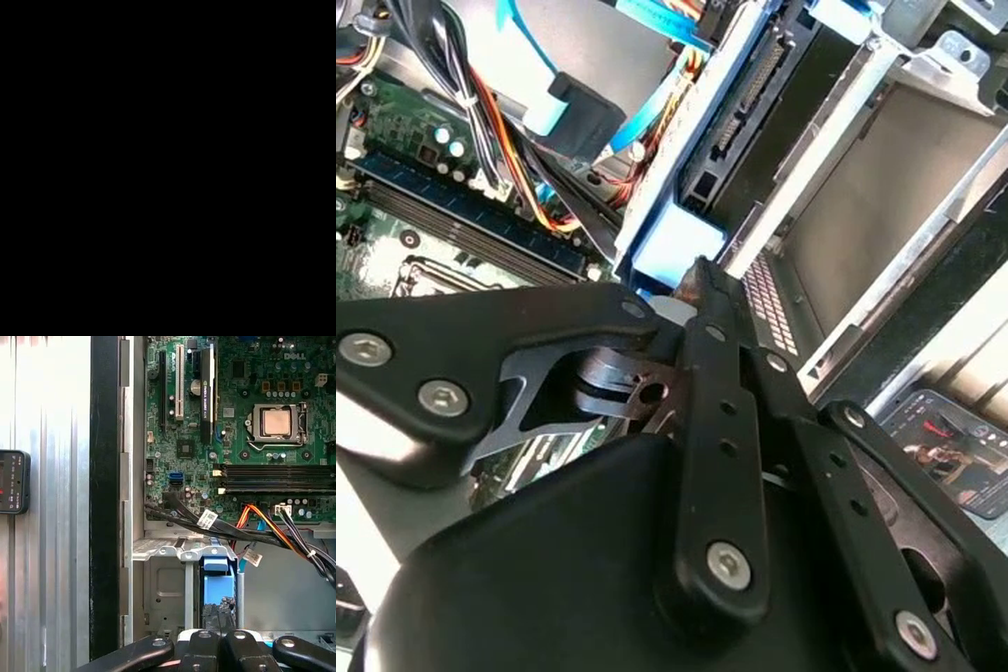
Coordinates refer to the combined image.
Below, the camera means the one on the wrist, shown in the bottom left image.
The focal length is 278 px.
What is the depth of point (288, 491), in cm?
32.0
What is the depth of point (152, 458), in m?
0.325
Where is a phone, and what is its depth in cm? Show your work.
Position in the image: (1, 481)
Opposite edges: (3, 449), (3, 513)
Size in the image = 513 - 449 = 64 px
Actual size ≈ 7.9 cm
Distance from the camera = focal length * actual size / size in the image = 278 * 7.9 / 64 = 34.3 cm
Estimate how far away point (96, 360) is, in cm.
17.6
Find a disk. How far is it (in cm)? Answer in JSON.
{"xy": [217, 577], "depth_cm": 19.4}
